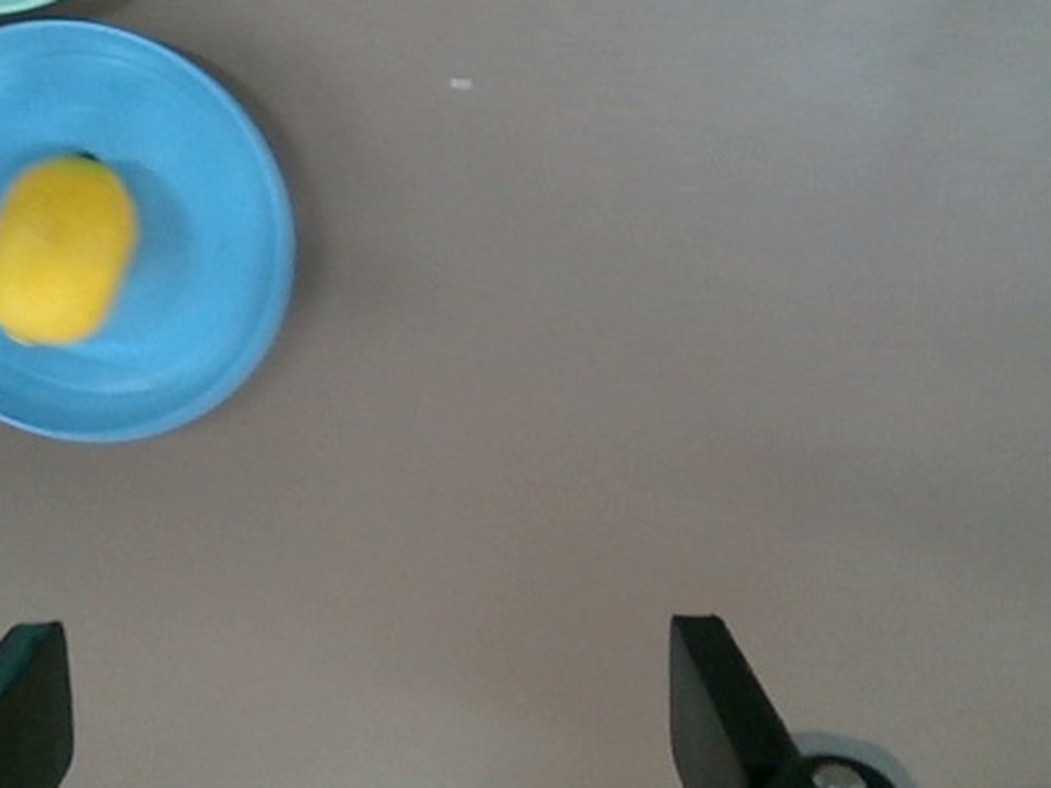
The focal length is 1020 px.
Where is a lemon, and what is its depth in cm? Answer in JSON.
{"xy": [59, 250], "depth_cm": 42.4}
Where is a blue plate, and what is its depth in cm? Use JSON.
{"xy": [208, 313], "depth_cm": 48.6}
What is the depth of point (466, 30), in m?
0.461
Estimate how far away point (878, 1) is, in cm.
45.3
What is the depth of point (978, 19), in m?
0.454
